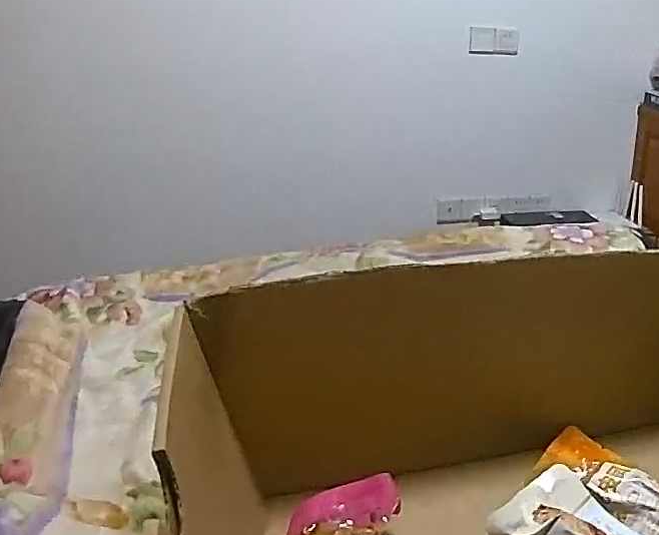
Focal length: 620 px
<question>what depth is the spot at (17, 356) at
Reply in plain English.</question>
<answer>I'd estimate 0.86 m.</answer>
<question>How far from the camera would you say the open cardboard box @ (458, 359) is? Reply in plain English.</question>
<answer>Its depth is about 0.31 m.</answer>
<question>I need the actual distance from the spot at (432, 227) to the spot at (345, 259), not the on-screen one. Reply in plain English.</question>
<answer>Just about 0.93 m.</answer>
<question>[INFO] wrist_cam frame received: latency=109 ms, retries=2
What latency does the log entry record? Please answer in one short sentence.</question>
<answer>The recorded latency is 109 ms.</answer>
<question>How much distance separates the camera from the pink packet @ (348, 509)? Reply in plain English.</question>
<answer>Approximately 0.28 m.</answer>
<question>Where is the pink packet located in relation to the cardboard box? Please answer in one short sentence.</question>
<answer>The pink packet is in the cardboard box.</answer>
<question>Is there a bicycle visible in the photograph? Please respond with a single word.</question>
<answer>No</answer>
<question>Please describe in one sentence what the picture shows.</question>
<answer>The picture shows an open cardboard box containing several colourful packets, placed in front of a floral-patterned fabric surface and a plain pale wall.</answer>
